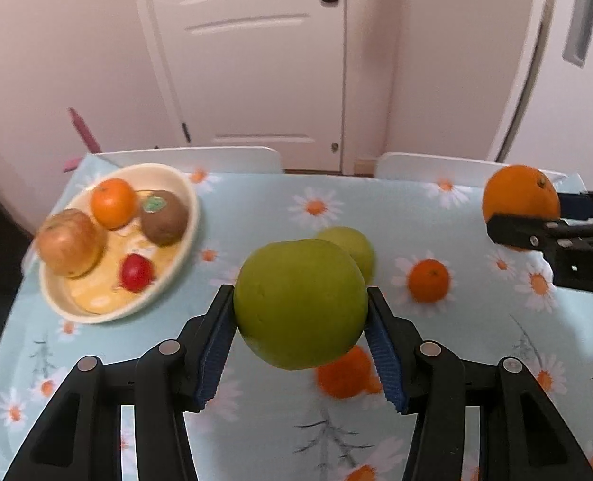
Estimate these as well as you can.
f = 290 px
does the spot at pixel (278, 349) sit closer to the lens than the spot at pixel (204, 86) does
Answer yes or no.
yes
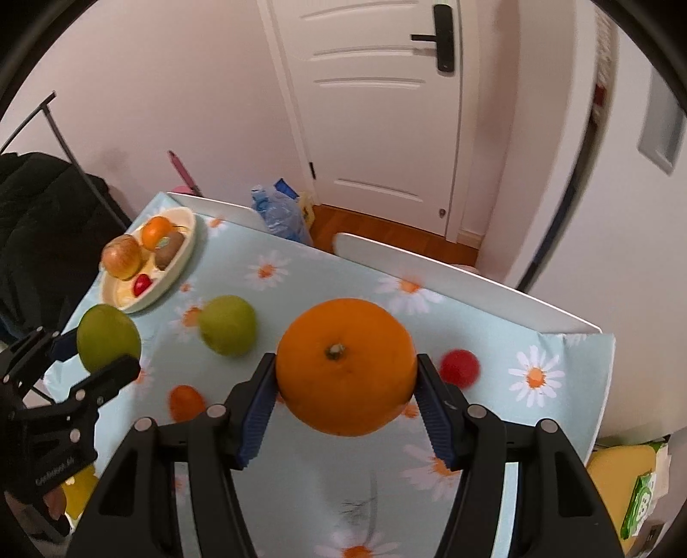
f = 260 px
does the spot at pixel (175, 189) sit closer to the lens than the spot at pixel (373, 272) does
Answer yes or no.
no
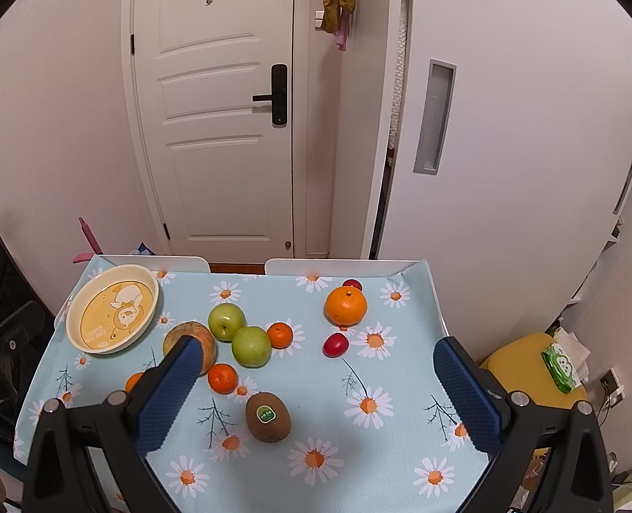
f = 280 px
does the spot at pixel (269, 381) sit closer to the lens than the spot at pixel (247, 160) does
Answer yes or no.
yes
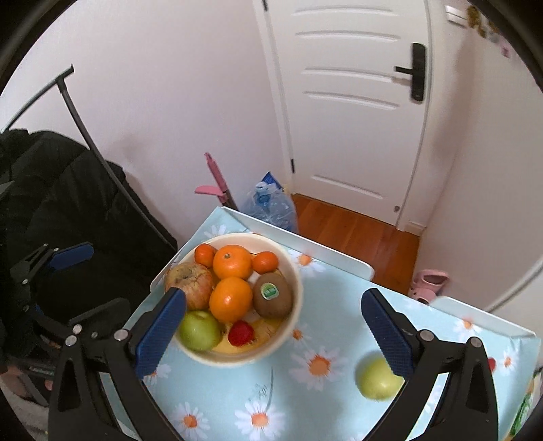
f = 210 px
does the spot at pixel (376, 100) sit closer to the lens than the spot at pixel (393, 86) does
Answer yes or no.
no
